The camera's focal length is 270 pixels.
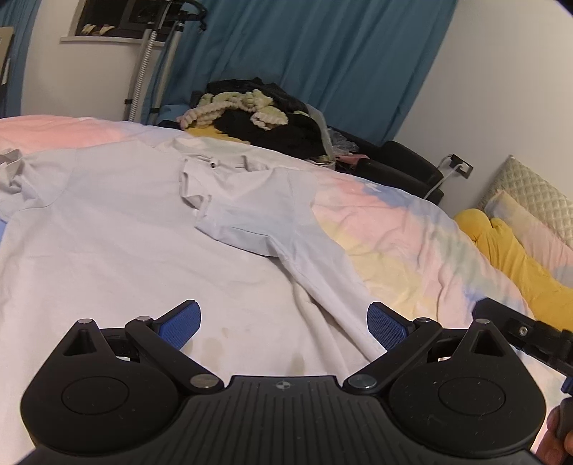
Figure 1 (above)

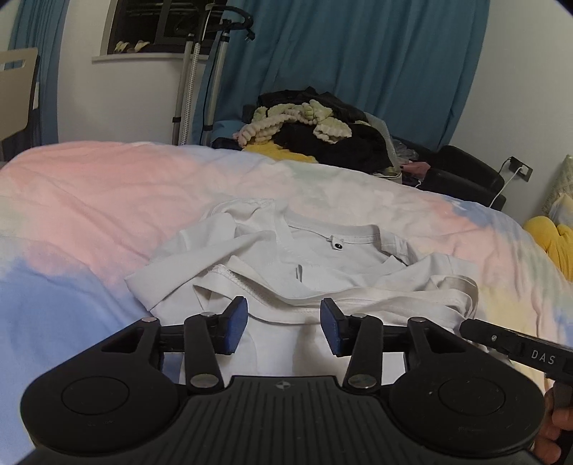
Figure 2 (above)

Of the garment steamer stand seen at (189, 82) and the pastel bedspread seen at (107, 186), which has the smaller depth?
the pastel bedspread
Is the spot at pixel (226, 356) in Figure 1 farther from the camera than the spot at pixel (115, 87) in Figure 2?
no
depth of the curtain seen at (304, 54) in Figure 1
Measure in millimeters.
about 1327 mm
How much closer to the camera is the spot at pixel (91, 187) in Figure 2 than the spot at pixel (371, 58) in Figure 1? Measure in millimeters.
1131 mm
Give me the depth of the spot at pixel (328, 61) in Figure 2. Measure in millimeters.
about 1242 mm
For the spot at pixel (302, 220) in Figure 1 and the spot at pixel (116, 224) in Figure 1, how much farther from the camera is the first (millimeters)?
about 140 mm
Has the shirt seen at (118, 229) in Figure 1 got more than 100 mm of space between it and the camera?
yes
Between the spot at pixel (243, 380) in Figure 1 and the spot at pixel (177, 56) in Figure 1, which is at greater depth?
the spot at pixel (177, 56) in Figure 1
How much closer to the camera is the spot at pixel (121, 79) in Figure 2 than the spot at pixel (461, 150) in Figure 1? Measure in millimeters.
260 mm
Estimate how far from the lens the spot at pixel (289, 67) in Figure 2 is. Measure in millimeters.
about 1243 mm
